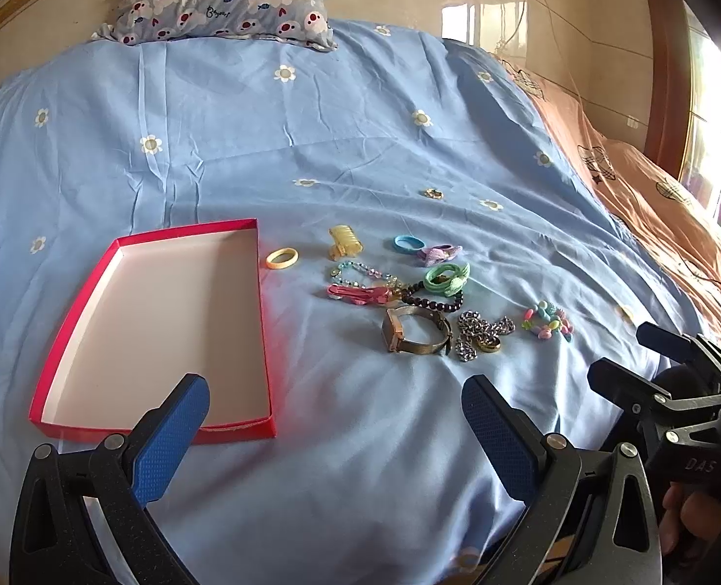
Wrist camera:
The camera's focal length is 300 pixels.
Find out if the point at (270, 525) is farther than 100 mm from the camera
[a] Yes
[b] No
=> [a] Yes
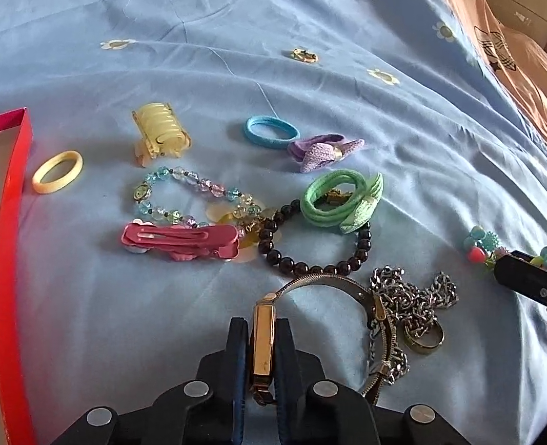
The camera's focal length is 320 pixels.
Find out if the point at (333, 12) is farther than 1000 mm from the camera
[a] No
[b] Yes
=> [a] No
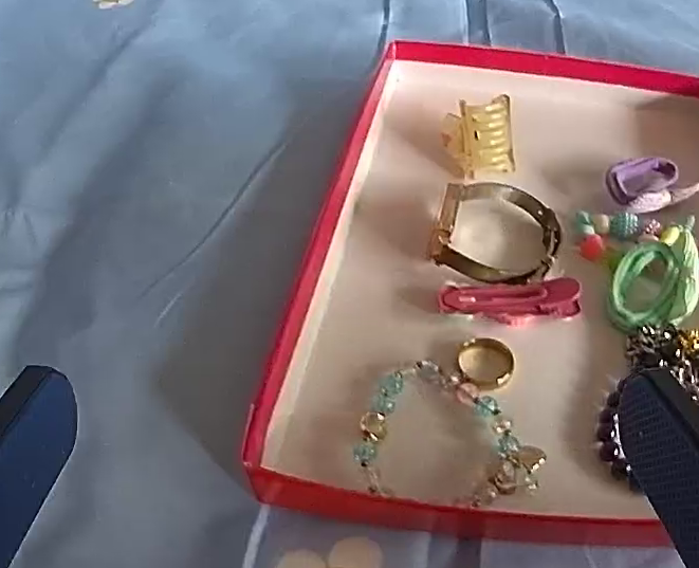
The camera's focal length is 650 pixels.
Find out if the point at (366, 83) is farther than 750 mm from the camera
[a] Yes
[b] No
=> [b] No
